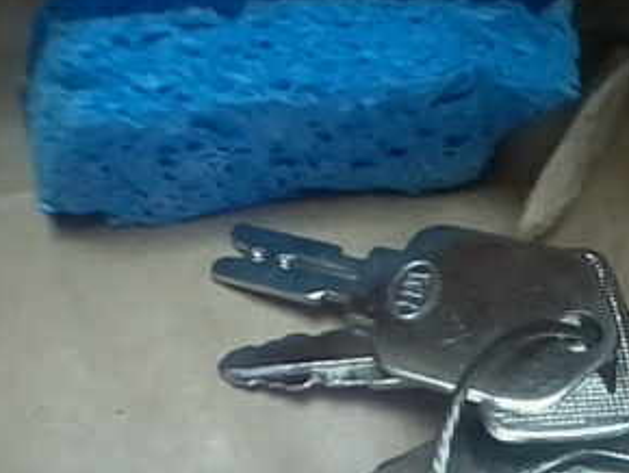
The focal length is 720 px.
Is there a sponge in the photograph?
Yes, there is a sponge in the photograph.
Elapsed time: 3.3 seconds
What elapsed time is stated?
3.3 seconds
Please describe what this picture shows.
The picture shows a blue sponge and a set of silver keys lying on a pale tan surface, with part of a beige object visible at the right.
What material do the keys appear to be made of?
Silver-coloured metal
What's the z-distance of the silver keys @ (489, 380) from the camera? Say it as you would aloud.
Nine centimetres.
